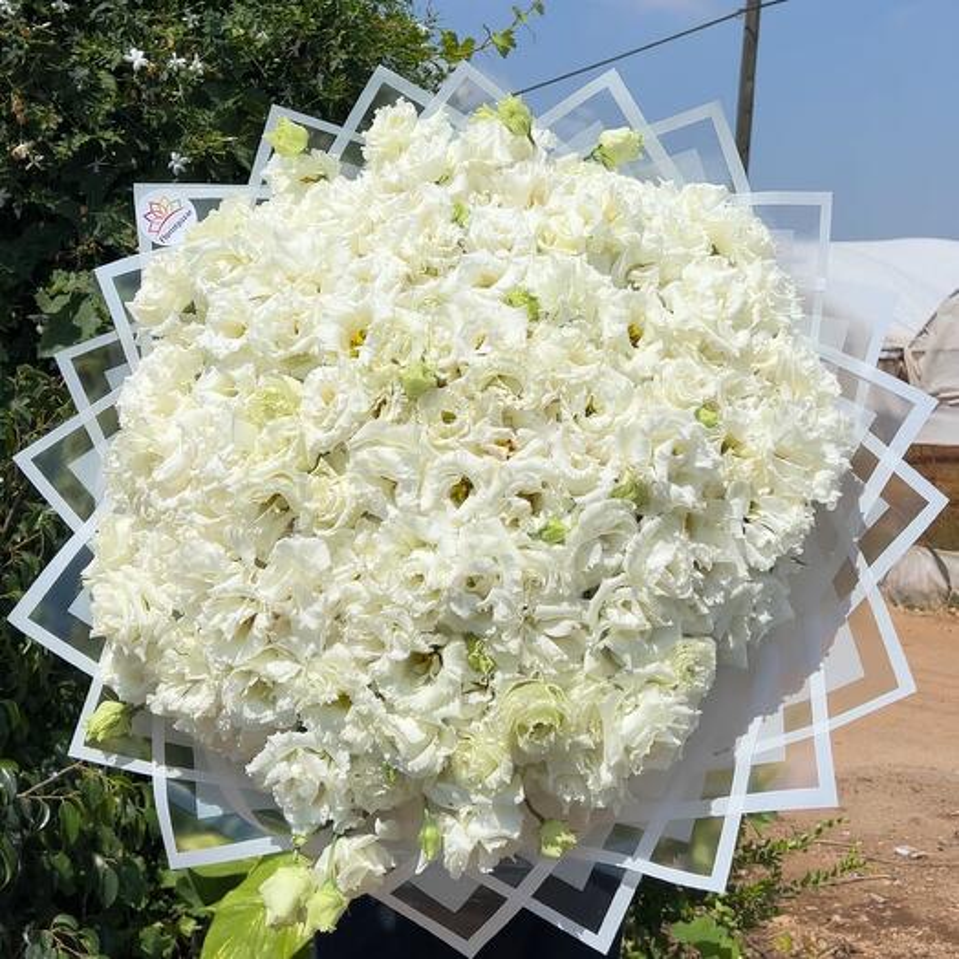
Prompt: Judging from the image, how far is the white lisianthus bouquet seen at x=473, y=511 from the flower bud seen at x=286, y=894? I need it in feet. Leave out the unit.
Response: 1.1

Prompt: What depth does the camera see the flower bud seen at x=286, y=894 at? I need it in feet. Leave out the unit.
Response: 5.2

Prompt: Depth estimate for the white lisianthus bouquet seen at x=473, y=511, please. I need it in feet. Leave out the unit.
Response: 5.0

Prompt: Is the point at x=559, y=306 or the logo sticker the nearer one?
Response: point at x=559, y=306

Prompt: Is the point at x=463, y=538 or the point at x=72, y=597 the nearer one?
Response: point at x=463, y=538

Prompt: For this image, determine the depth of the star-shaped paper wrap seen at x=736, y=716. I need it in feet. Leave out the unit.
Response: 5.5

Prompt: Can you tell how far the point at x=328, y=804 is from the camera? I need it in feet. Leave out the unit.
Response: 5.2

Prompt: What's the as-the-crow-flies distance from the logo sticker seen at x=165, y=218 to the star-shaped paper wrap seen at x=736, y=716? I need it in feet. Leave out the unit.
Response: 2.3

